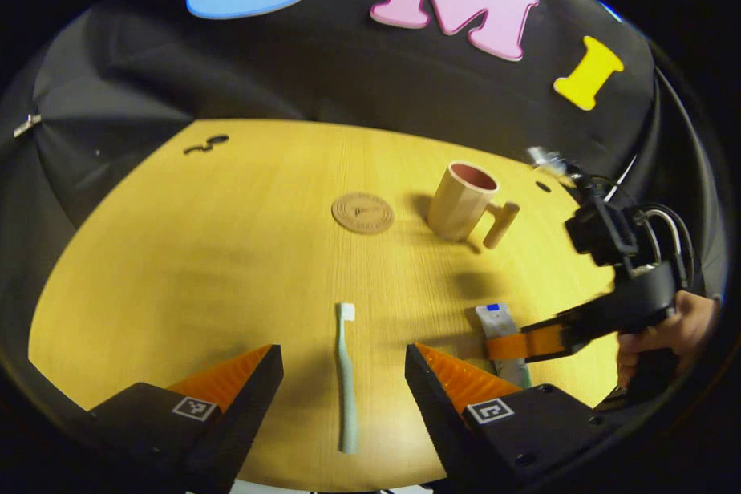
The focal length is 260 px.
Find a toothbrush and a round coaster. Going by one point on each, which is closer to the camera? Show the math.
Toothbrush: pixel (346, 308), depth ≈ 25.0 cm
Round coaster: pixel (364, 214), depth ≈ 36.5 cm
Comparison: 25.0 < 36.5
Closer: toothbrush
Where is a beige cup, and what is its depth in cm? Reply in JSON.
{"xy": [467, 188], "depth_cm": 27.9}
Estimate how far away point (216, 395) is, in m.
0.077
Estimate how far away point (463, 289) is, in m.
0.284
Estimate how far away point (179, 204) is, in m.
0.331
